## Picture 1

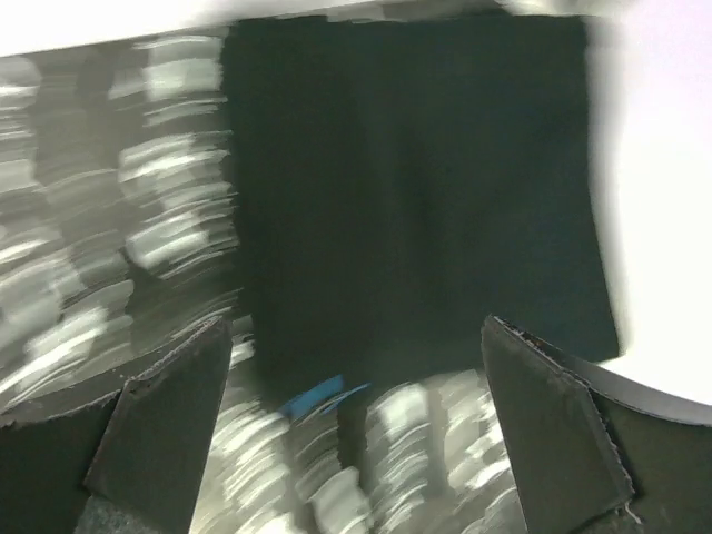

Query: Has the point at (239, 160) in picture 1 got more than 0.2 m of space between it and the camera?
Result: Yep
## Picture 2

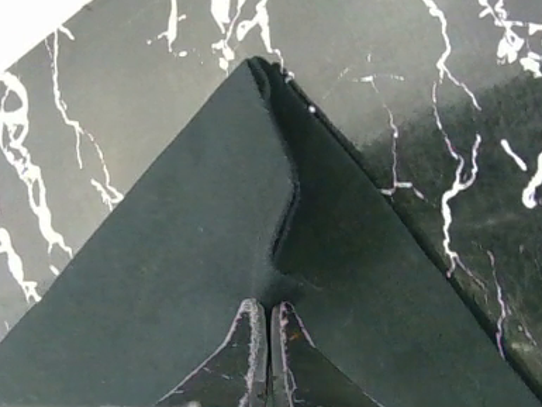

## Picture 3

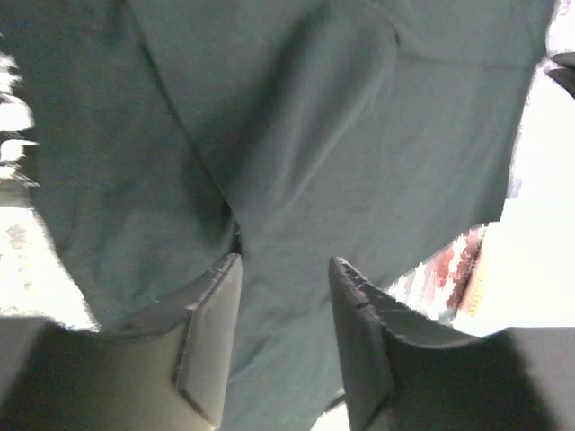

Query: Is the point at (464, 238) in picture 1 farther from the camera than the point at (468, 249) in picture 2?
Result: Yep
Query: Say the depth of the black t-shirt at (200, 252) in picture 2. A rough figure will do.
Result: 0.22 m
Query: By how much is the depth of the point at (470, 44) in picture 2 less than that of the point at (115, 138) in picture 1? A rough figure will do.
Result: 0.10 m
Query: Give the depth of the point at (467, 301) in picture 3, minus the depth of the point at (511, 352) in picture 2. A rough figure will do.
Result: 0.50 m
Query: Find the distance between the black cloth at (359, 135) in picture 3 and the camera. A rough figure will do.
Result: 0.33 m
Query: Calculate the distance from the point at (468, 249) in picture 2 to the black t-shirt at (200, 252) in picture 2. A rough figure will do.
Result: 0.10 m
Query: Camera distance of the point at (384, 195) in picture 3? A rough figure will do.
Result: 0.39 m
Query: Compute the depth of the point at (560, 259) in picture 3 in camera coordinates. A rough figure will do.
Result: 0.76 m
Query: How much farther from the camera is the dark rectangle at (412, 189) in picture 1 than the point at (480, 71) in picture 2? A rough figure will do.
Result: 0.12 m
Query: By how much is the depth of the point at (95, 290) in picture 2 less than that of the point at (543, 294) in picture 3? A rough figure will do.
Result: 0.53 m
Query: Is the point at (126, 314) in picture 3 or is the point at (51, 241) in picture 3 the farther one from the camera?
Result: The point at (126, 314) in picture 3
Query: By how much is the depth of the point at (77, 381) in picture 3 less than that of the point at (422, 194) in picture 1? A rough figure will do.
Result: 0.26 m
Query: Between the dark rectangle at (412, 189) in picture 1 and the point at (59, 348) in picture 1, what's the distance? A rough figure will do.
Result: 0.25 m
